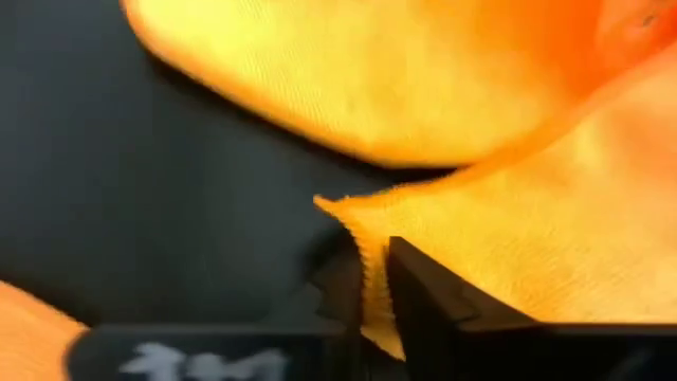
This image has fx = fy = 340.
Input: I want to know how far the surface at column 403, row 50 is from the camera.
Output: 12.6 centimeters.
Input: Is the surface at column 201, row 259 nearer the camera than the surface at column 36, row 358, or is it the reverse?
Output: The surface at column 36, row 358.
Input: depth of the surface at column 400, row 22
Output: 12.6 centimeters.
